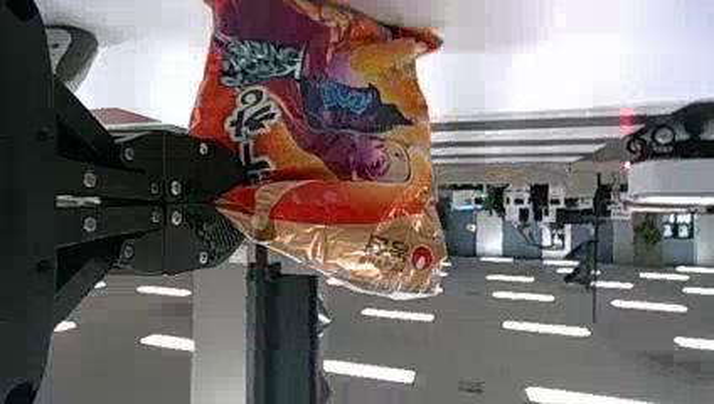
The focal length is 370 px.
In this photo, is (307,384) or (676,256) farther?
(676,256)

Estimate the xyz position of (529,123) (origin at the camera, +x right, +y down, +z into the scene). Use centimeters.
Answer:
(159.0, -73.2, 347.2)

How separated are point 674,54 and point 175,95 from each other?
20.21 inches

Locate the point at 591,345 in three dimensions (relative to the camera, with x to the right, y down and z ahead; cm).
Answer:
(318.8, 202.8, 504.6)

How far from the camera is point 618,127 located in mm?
3535

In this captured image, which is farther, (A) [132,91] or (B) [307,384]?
(B) [307,384]

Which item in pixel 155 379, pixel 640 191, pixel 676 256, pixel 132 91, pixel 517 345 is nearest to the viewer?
pixel 132 91

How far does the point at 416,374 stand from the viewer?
4.076 metres

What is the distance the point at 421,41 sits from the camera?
10.97 inches

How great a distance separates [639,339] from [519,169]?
3.153 meters

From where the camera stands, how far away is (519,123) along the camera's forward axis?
3480 mm

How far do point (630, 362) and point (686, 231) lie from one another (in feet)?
31.329

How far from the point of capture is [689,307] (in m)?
7.318

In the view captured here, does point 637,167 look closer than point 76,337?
Yes

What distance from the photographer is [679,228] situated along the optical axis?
11316mm

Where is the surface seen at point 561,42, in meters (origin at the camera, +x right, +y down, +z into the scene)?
(0.161, -0.128, 0.294)

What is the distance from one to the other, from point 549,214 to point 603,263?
4.565 metres

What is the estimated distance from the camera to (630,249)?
11.607 meters

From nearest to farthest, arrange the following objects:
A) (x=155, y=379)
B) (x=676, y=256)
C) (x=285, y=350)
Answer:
(x=285, y=350), (x=155, y=379), (x=676, y=256)

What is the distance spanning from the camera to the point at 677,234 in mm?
11301

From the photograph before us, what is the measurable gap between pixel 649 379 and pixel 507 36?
17.535ft

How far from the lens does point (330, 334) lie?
5.303 meters

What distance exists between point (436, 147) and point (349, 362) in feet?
9.567
